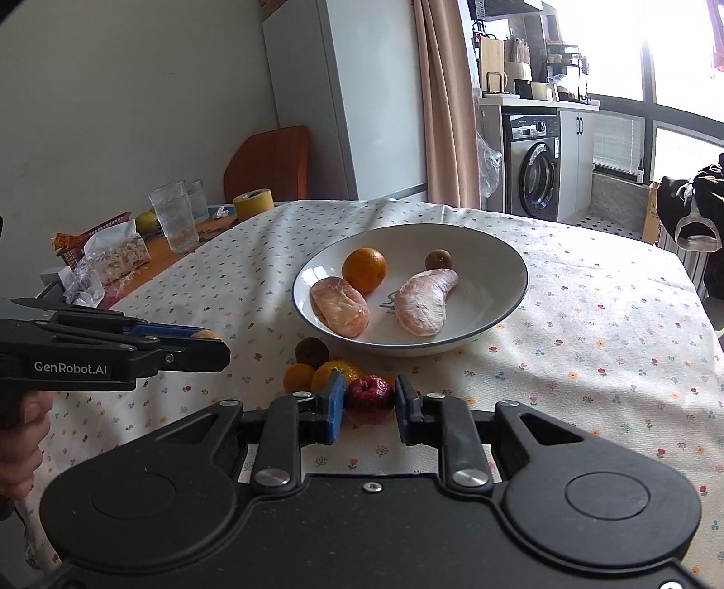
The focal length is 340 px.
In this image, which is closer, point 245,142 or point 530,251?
point 530,251

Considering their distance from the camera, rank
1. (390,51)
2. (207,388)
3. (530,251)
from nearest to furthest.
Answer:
1. (207,388)
2. (530,251)
3. (390,51)

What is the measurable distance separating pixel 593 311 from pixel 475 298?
115 millimetres

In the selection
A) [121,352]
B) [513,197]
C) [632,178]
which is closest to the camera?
[121,352]

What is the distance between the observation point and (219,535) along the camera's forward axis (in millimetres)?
39

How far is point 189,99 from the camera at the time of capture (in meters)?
1.061

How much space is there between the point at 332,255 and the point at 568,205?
2259mm

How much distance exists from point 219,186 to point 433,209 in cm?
114.1

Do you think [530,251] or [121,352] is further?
[530,251]

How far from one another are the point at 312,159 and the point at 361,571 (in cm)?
132.0

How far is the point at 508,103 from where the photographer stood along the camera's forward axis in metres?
1.324

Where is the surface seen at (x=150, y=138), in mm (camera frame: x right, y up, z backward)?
(-895, 647, -1031)

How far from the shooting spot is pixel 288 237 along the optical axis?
508mm

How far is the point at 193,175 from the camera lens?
1.210 meters

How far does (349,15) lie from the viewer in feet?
2.637

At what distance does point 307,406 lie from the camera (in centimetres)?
9.9

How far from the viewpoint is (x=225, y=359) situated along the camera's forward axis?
0.174m

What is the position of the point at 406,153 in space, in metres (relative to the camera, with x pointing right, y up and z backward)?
(0.128, 0.537, -1.158)

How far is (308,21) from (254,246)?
3.047 feet

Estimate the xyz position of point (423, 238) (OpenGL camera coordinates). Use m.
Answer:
(0.057, 0.068, -0.367)

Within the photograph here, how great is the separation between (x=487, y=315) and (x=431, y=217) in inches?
10.69

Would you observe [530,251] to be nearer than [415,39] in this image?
Yes

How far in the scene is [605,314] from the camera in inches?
9.99
